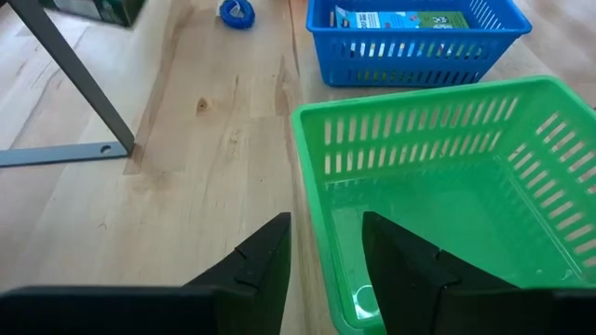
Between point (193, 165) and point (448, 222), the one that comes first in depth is point (448, 222).
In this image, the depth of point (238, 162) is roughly 8.1 inches.
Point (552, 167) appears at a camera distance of 6.7 inches.
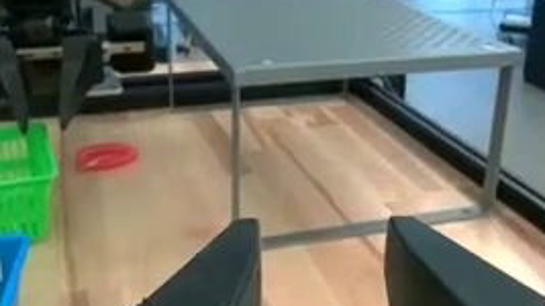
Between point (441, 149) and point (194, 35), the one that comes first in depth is point (194, 35).
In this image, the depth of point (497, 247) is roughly 19.4 inches.
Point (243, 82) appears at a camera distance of 17.1 inches.
